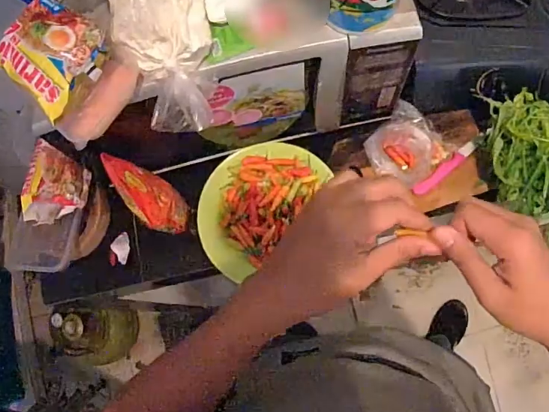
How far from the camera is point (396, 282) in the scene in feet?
4.686

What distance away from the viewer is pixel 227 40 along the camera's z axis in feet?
1.634

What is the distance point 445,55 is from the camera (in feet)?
2.251

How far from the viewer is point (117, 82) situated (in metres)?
0.476

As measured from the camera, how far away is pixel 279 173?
0.695 metres

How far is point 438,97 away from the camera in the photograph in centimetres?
69.3

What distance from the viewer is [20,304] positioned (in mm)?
1511

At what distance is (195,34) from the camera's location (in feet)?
1.493

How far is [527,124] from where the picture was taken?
607 mm
